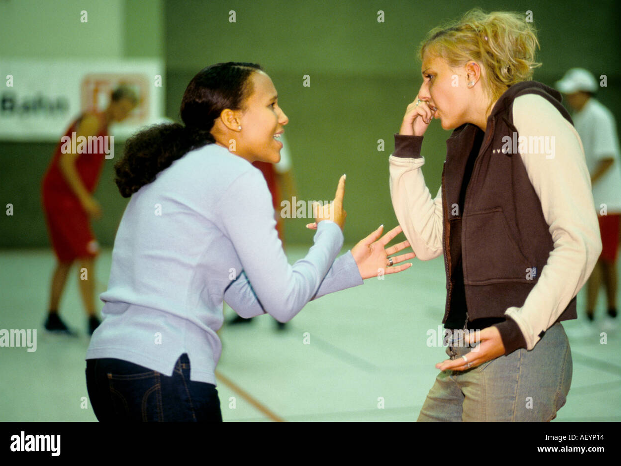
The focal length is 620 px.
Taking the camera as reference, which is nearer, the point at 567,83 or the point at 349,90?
the point at 567,83

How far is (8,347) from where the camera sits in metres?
4.48

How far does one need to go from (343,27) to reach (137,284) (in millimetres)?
9905

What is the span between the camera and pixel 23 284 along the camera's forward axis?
7019mm

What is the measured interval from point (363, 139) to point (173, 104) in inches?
128

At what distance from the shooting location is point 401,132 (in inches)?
72.2

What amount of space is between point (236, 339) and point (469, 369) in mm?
3399

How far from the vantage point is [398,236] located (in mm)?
9859

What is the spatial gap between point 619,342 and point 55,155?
4434 mm

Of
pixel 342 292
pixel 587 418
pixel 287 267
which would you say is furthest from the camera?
pixel 342 292

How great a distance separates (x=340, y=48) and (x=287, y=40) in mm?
905

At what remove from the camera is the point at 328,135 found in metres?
10.8

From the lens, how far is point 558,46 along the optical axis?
11.2m

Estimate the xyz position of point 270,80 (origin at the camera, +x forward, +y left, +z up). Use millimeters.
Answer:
(1657, 106, 403)

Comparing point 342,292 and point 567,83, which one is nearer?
point 567,83

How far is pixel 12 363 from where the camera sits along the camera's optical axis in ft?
13.3

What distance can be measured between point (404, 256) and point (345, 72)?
940 cm

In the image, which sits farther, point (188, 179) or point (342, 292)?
point (342, 292)

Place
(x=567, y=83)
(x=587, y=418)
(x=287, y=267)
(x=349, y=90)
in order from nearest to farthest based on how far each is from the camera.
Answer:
(x=287, y=267), (x=587, y=418), (x=567, y=83), (x=349, y=90)

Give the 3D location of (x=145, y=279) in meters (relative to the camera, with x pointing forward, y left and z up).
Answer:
(1.38, 0.37, -0.10)

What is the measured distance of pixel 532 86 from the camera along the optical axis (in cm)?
147

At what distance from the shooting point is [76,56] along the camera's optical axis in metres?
9.75
